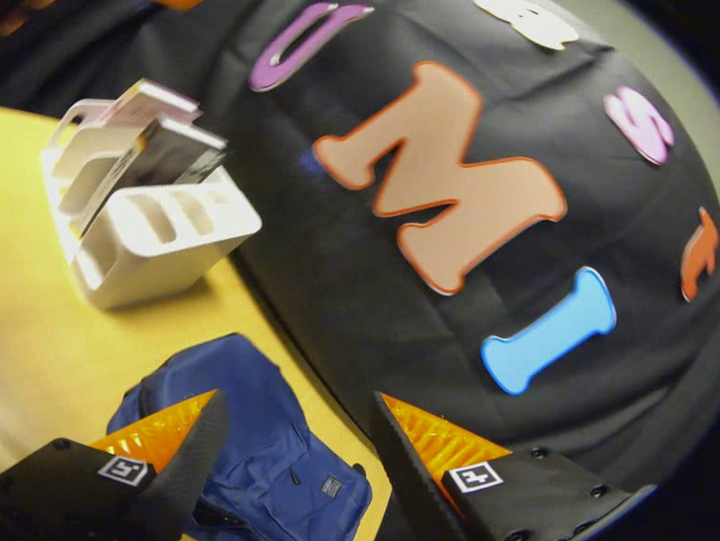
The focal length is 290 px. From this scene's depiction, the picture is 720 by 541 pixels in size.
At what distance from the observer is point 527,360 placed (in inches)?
16.52

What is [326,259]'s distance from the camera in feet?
1.56

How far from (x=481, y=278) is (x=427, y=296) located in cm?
9.5

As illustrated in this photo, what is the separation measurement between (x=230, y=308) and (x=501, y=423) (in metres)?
0.61

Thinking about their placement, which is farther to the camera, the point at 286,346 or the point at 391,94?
the point at 286,346

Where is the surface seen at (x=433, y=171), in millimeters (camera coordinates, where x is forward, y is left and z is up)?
(398, -116, 167)

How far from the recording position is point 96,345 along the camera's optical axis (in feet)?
0.71

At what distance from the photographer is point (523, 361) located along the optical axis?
16.62 inches

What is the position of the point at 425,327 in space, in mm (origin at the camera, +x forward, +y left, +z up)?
(464, -112, -105)

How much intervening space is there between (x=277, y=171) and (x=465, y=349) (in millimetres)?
477

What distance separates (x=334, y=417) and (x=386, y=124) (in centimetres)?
62.2

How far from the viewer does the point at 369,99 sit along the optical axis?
0.39 metres

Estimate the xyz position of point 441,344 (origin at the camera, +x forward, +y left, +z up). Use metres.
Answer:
(0.464, -0.144, -0.140)

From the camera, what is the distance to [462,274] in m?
0.42

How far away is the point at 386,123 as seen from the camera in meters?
0.40

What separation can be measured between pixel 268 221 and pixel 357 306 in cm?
22.9

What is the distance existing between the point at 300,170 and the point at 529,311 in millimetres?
467

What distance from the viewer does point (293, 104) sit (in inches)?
16.79

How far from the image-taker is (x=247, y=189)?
18.90 inches
